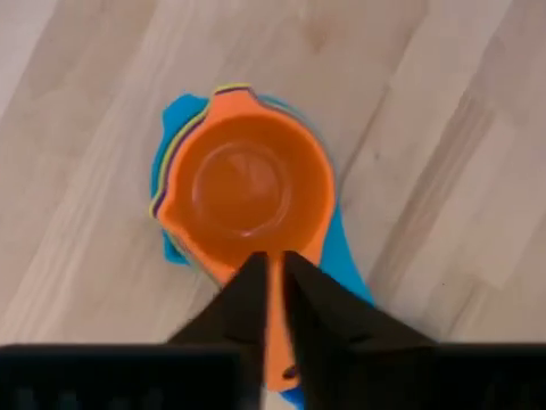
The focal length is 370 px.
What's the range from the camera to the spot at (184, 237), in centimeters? approximately 15.6 cm
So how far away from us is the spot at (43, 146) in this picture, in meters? approximately 0.193 m
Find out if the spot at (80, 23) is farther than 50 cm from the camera no
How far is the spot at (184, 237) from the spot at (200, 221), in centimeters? approximately 1.3 cm
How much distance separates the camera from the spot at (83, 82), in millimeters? approximately 195 mm
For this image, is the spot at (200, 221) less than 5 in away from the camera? no
